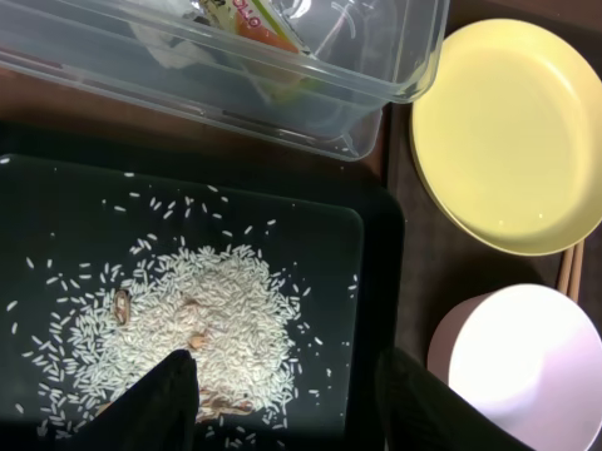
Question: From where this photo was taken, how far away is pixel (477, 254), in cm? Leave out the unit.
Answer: 31.7

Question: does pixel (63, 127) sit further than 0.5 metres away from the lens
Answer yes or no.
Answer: no

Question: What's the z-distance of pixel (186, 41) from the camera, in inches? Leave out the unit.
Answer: 7.5

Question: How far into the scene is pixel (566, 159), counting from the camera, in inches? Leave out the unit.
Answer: 13.5

